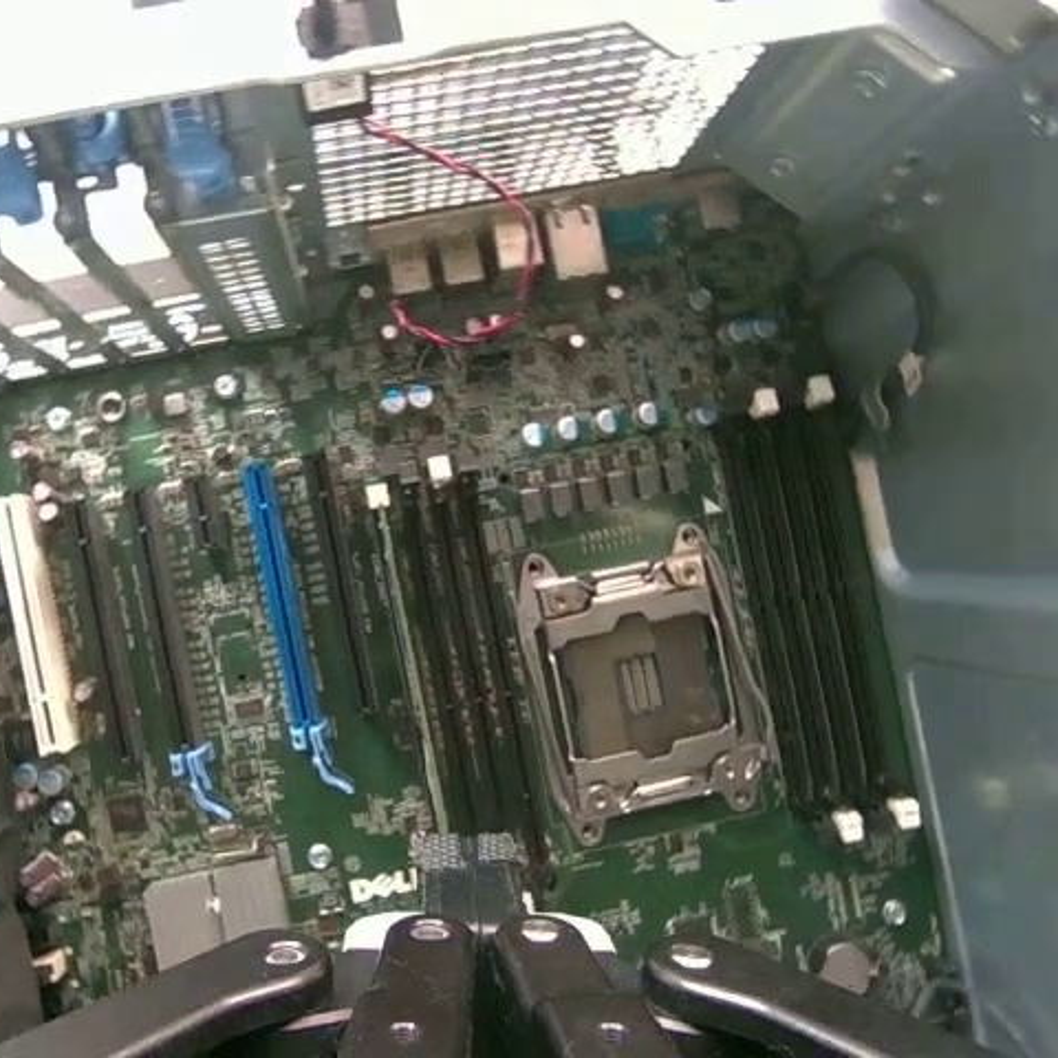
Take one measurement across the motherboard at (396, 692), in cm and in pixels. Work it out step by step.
Actual size ≈ 30.4 cm
Edge pixels: (15, 782), (867, 583)
Size in pixels = √((867 − 15)² + (782 − 583)²) = 875 px
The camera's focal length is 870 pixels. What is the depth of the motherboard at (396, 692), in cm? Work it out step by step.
Distance = focal length × actual size ÷ size in pixels = 870 × 30.4 ÷ 875 = 30.2 cm
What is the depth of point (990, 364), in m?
0.24
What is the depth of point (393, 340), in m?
0.30
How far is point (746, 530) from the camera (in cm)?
30.8
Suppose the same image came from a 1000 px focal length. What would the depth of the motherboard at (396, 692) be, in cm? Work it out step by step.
Distance = focal length × actual size ÷ size in pixels = 1000 × 30.4 ÷ 875 = 34.7 cm
